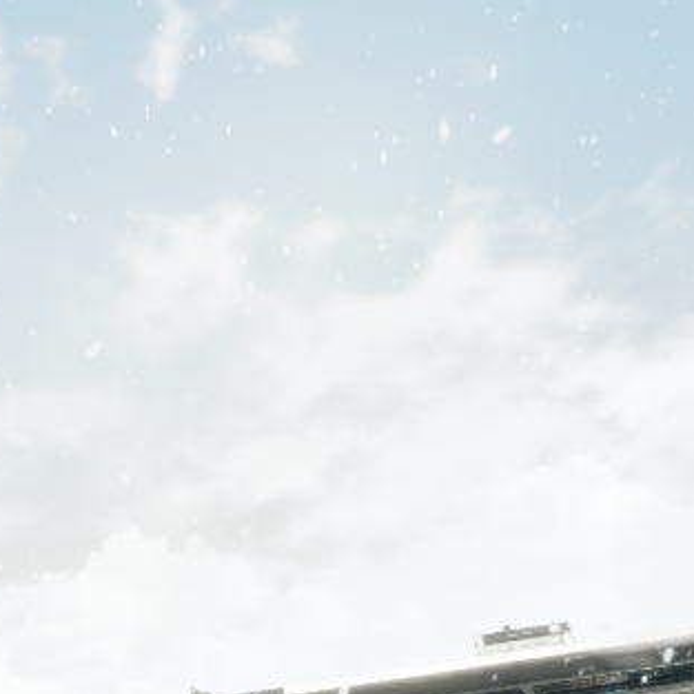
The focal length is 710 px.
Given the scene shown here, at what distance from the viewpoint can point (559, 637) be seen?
20169mm

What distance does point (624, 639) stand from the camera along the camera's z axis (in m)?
17.7

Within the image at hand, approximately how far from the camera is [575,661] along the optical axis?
16.8 meters

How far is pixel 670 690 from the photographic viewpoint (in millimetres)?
14775

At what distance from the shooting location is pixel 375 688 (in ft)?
53.0

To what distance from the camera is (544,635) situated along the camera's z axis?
20.1 metres
